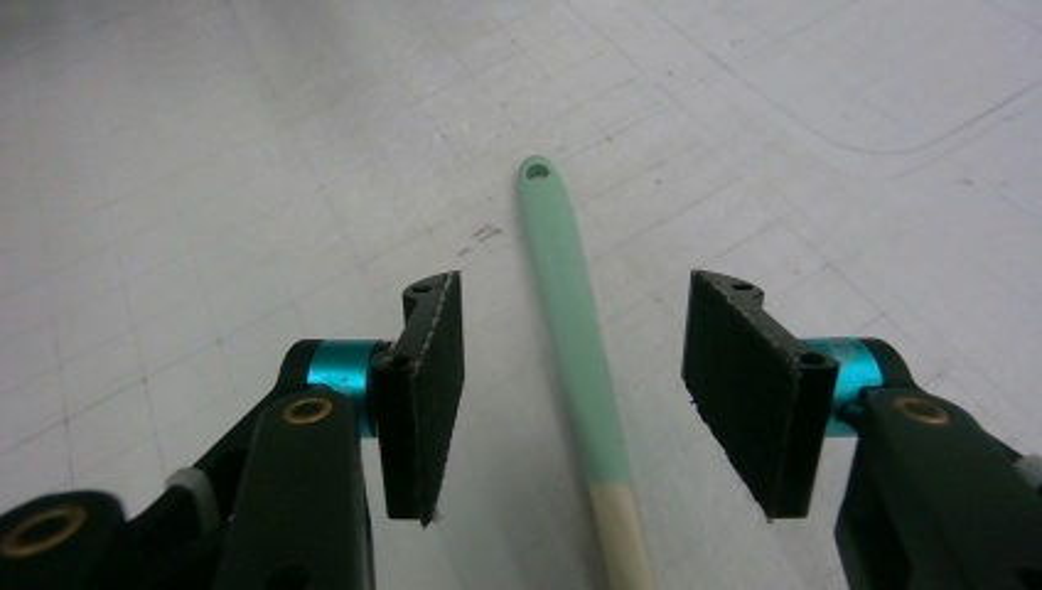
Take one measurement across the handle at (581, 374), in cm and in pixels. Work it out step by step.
Actual size: about 1.3 cm
Edge pixels: (559, 380), (607, 369)
Size in the image = sqrt((607 - 559)^2 + (380 - 369)^2) = 49 px
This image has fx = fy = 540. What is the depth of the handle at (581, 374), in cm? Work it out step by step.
Depth = focal length * actual size / size in the image = 540 * 1.3 / 49 = 14.3 cm
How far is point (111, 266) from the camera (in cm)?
18.0
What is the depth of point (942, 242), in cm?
15.4
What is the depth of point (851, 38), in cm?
19.9
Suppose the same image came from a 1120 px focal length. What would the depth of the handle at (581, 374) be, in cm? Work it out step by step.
Depth = focal length * actual size / size in the image = 1120 * 1.3 / 49 = 29.7 cm
